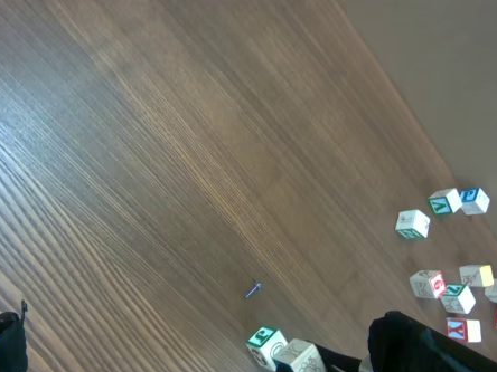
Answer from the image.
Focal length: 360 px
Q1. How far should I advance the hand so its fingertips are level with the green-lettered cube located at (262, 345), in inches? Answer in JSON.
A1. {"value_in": 7.6}

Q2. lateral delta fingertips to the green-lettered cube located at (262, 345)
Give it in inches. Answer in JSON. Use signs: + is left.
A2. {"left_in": -2.3}

